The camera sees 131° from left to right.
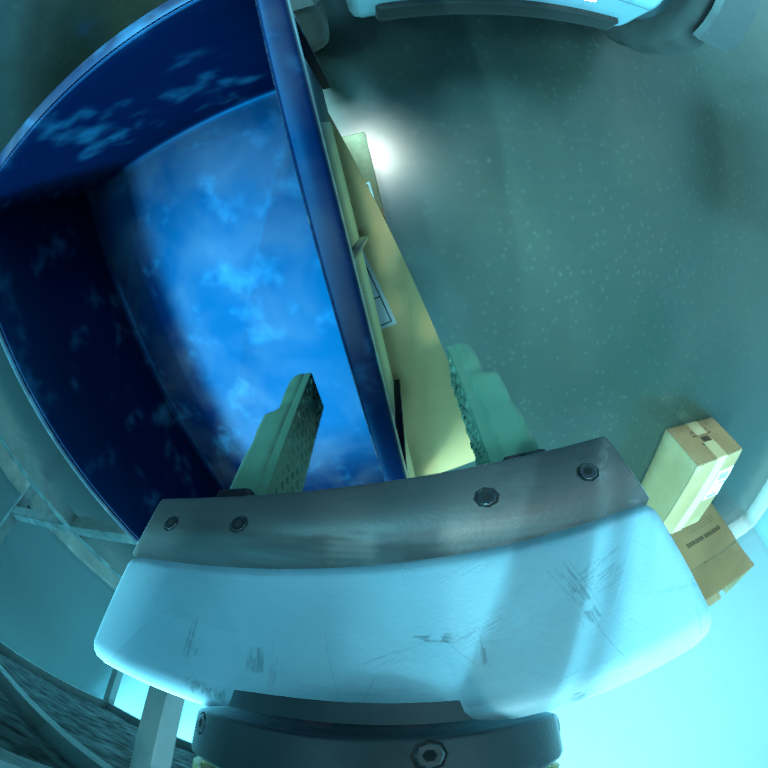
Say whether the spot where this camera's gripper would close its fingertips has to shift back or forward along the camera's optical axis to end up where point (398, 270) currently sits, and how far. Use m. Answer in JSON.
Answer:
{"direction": "forward", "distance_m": 0.043}

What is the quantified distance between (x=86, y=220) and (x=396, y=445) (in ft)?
0.85

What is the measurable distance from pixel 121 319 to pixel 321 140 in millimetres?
217

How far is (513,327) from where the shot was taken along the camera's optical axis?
1.729ft

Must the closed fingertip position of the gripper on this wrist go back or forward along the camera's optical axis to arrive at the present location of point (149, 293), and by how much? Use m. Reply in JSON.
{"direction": "forward", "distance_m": 0.041}

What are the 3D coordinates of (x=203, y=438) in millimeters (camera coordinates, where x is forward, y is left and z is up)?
(258, 155, -47)

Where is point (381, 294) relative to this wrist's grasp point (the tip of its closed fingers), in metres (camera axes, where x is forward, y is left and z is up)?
(0.050, 0.001, 0.052)

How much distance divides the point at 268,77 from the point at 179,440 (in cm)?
26.8

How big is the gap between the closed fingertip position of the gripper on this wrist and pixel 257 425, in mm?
143

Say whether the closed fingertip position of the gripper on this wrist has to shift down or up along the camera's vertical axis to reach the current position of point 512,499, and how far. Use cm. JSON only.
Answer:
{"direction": "down", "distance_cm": 2.4}

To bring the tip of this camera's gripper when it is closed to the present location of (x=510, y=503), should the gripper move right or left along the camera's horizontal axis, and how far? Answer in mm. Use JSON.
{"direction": "right", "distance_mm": 23}

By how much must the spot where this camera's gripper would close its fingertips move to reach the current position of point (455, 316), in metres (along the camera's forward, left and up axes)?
(0.367, -0.114, 0.104)

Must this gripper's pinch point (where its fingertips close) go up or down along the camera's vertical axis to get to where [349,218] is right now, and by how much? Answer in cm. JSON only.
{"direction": "up", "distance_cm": 7.9}

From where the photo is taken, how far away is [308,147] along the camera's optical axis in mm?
72

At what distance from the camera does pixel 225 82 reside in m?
0.10

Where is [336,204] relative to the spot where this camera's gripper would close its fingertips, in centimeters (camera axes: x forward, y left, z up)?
(-7.1, 1.2, 4.5)

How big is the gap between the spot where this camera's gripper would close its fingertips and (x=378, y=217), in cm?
9.8

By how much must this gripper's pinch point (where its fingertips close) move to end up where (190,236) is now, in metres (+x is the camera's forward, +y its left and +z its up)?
(0.024, 0.123, 0.091)

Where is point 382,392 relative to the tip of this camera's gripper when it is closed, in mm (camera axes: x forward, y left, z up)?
(-42, 0, -6)

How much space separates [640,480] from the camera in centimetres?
74.0
